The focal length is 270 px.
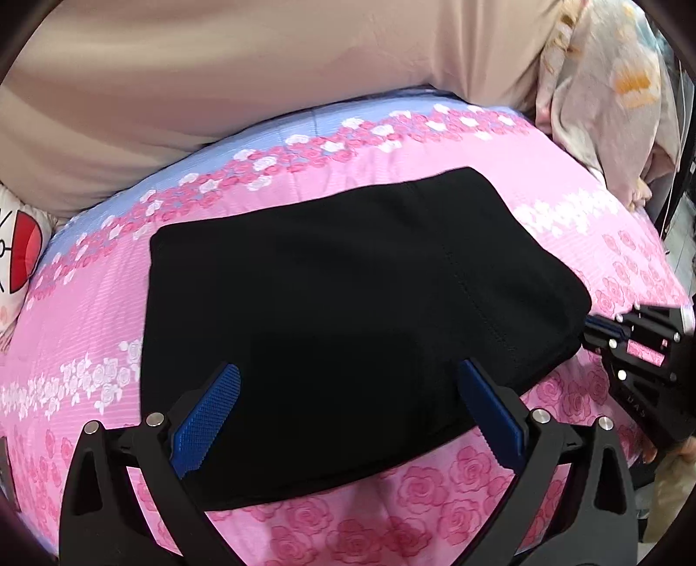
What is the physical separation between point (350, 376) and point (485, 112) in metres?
0.585

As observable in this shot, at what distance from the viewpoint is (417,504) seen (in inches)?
4.52

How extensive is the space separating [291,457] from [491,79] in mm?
675

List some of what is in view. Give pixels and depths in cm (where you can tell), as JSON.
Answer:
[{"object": "pale floral cloth", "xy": [609, 109]}, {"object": "black pants", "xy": [348, 304]}, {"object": "beige cover", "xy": [260, 65], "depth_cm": 27.6}, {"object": "pink rose bedsheet", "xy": [87, 304]}]

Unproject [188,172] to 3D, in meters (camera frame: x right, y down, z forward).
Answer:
(-0.273, -0.191, 0.375)

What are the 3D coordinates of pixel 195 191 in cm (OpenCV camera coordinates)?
(-22.3, -13.6, 33.4)

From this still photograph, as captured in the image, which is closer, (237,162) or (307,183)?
(307,183)

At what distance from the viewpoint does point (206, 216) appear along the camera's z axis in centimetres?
29.4

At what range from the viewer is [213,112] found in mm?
330

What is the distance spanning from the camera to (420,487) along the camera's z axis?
12.1cm

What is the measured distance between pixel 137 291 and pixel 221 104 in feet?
1.008

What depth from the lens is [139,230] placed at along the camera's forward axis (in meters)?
0.301

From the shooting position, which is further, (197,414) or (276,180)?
(276,180)

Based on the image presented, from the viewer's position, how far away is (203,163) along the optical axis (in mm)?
386

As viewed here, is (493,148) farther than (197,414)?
Yes

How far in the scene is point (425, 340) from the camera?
0.457 ft

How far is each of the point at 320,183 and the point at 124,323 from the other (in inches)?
10.98

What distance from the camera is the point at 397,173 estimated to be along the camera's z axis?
305mm
